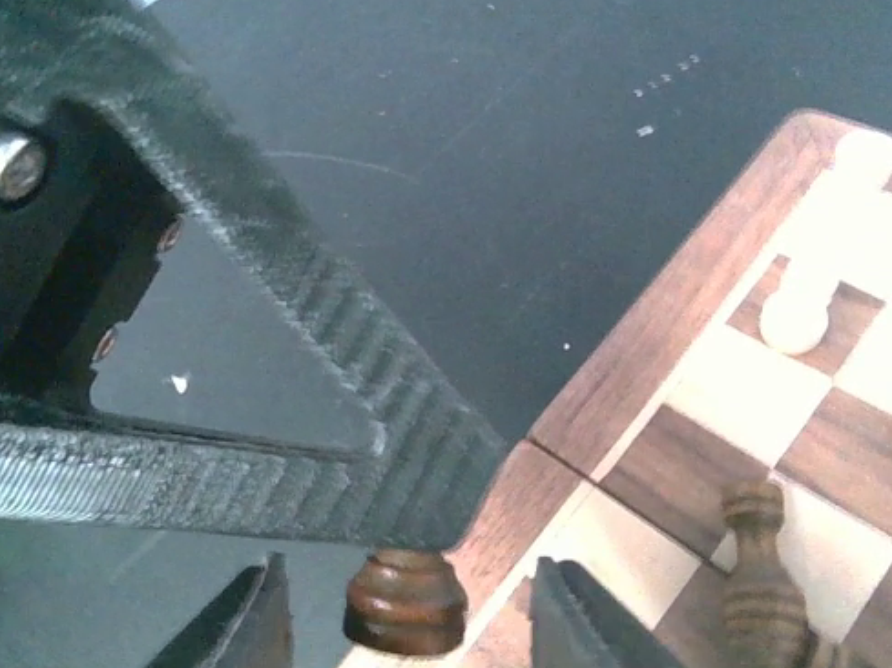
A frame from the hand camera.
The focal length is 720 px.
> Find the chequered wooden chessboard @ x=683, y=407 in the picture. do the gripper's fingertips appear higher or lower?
Lower
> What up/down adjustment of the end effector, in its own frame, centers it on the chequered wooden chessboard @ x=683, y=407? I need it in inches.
Down by 0.9 inches
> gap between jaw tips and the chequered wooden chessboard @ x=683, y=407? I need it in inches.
Approximately 4.8 inches
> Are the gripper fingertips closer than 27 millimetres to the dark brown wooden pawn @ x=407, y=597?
Yes
